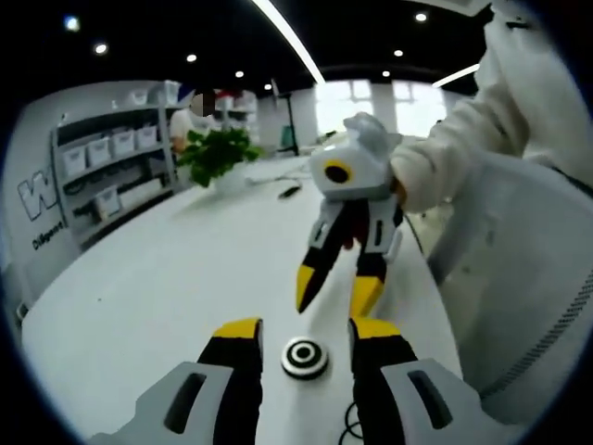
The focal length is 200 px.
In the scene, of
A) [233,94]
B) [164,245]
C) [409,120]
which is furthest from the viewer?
[409,120]

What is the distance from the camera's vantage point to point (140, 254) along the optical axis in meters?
0.390

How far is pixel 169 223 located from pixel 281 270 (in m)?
0.520

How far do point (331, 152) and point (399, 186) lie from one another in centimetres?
10.7

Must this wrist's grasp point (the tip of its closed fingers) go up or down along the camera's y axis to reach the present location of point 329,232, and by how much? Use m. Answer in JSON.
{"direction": "up", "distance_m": 0.053}

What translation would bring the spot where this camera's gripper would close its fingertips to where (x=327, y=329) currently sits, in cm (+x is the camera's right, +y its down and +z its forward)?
(2.3, 4.9, 7.1)

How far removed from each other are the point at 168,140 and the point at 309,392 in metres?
2.636

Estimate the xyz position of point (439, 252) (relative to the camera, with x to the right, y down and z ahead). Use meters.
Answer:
(0.207, 0.039, 0.244)

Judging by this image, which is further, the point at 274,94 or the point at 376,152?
the point at 274,94

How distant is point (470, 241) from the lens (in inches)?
7.55

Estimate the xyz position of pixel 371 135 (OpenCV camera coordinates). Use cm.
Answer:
(6.2, -8.2, 15.7)

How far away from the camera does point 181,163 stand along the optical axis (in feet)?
2.025

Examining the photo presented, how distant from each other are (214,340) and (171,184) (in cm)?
260.2

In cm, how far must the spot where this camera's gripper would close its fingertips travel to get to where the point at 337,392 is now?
8.5

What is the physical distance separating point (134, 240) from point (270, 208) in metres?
0.488

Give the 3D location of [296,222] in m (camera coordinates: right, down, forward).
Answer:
(-0.014, -0.009, 0.440)

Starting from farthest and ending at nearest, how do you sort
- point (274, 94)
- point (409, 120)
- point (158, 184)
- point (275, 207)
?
point (409, 120) > point (158, 184) > point (274, 94) > point (275, 207)

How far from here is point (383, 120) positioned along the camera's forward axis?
418.7 centimetres

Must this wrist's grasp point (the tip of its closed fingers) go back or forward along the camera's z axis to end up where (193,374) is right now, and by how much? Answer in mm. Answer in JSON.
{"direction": "back", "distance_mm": 66}

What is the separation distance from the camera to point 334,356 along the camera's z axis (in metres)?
0.156

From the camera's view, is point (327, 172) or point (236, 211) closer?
point (327, 172)

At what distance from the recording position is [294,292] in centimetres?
24.6

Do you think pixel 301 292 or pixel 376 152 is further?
pixel 301 292

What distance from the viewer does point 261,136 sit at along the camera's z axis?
15.788 ft

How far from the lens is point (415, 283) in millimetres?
223

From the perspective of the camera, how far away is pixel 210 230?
0.466 metres

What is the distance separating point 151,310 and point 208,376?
271mm
